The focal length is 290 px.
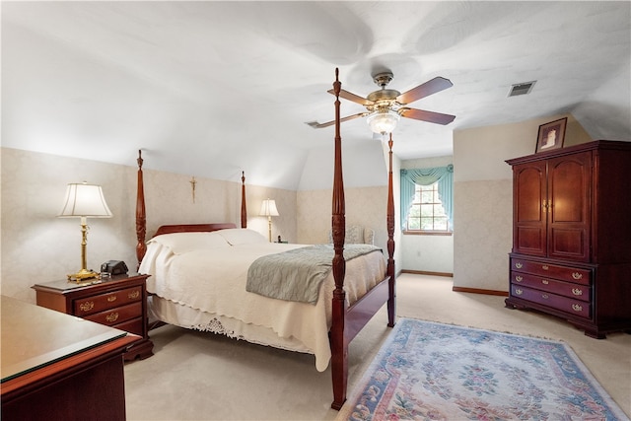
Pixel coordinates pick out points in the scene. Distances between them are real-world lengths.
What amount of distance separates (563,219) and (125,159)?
5.01m

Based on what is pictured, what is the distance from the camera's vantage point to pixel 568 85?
312 cm

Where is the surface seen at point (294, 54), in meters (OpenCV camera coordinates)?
(-0.17, -1.26, 2.32)

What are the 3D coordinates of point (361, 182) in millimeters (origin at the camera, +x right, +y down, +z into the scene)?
(956, -576, 5980)

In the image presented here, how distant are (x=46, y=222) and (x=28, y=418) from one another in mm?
2535

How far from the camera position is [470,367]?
95.4 inches

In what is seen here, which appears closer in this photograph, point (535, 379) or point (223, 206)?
point (535, 379)

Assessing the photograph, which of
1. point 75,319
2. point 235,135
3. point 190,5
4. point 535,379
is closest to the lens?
point 75,319

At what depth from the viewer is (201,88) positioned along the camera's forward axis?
284 cm

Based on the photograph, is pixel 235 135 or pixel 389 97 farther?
pixel 235 135

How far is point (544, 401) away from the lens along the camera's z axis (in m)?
1.99

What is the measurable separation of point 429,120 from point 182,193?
3090 millimetres

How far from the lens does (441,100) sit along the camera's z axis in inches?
133

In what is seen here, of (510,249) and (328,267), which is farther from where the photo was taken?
(510,249)

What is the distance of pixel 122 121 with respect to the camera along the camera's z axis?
2.78 m

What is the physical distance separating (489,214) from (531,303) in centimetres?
146

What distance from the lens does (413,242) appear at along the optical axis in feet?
21.0

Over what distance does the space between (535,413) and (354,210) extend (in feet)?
14.8

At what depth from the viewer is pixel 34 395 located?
64 cm

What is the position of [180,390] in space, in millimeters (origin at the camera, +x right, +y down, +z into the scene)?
(-995, 1334, 2121)

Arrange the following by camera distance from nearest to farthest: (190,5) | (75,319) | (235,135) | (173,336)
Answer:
(75,319), (190,5), (173,336), (235,135)

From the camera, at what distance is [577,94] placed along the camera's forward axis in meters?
3.37

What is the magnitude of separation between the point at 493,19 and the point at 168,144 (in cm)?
328
